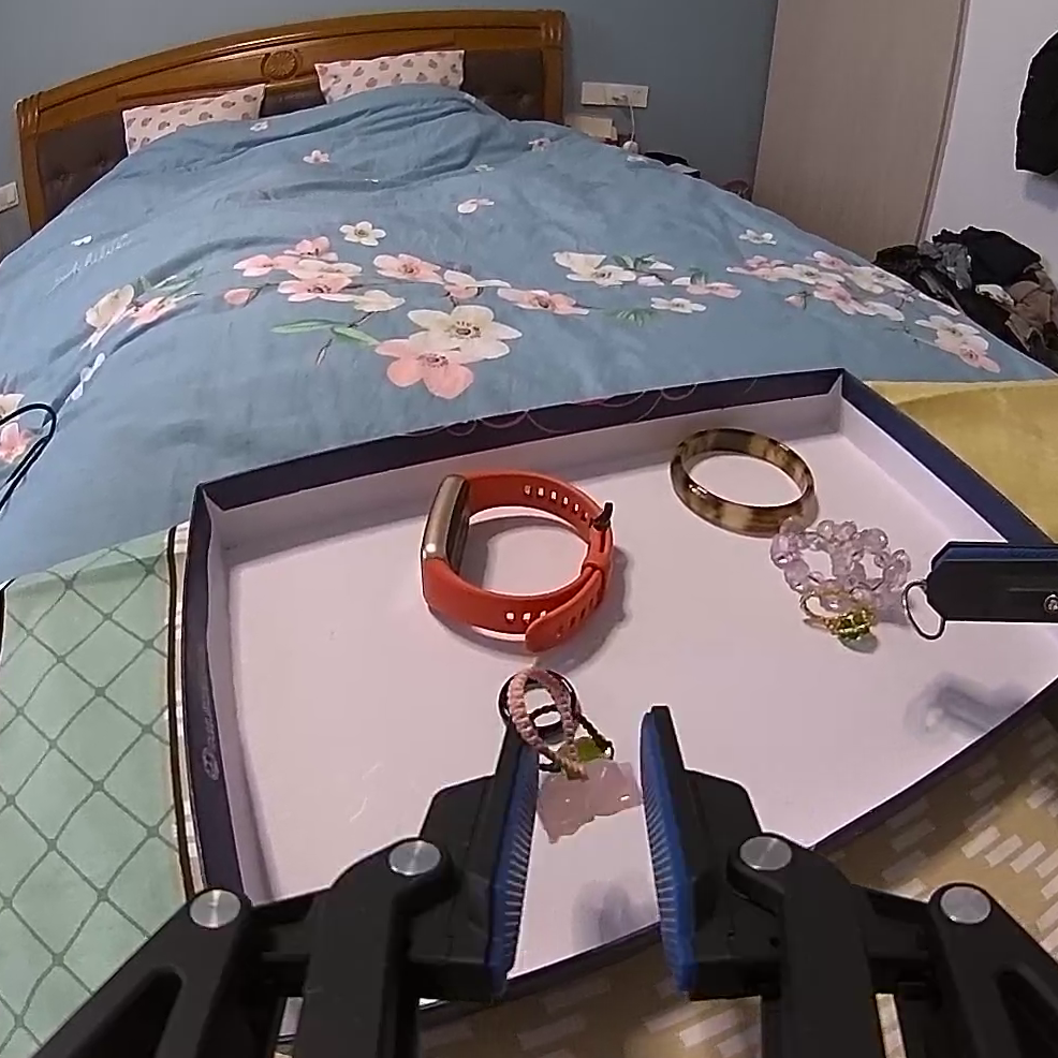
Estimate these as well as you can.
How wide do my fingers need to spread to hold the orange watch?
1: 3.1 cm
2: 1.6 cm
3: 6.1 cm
3: 6.1 cm

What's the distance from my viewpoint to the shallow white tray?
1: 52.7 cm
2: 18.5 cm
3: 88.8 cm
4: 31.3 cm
2: 18.5 cm

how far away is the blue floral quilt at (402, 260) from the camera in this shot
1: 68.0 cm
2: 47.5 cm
1: 68.0 cm

